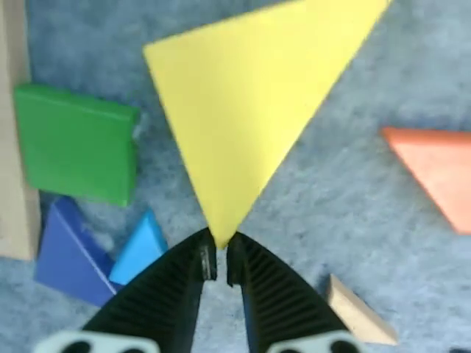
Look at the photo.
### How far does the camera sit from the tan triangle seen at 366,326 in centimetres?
roughly 14.4 cm

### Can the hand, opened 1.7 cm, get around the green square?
no

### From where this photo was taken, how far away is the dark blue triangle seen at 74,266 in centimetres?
roughly 13.5 cm

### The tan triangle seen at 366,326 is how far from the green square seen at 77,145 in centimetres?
roughly 13.5 cm

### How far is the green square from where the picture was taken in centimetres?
roughly 10.6 cm

